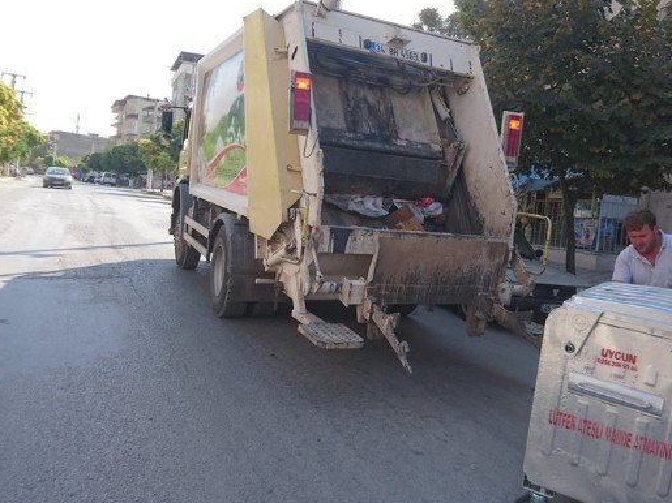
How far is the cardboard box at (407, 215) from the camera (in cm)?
592.6
